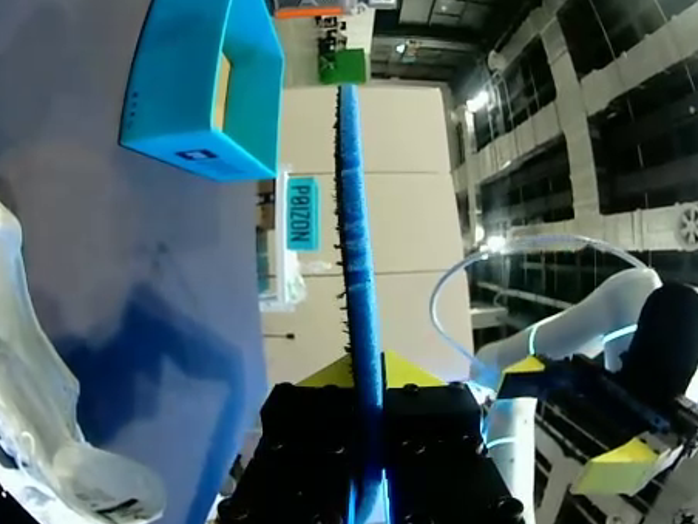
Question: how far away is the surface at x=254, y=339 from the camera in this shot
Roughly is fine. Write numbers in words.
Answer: Ninety-four centimetres.

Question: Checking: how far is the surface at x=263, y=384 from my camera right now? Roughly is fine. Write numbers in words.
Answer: Ninety-nine centimetres.

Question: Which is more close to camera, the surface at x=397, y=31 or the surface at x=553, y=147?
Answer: The surface at x=553, y=147.

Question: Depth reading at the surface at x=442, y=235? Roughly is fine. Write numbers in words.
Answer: Two hundred thirty-seven centimetres.

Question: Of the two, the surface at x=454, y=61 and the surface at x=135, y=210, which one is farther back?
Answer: The surface at x=454, y=61.

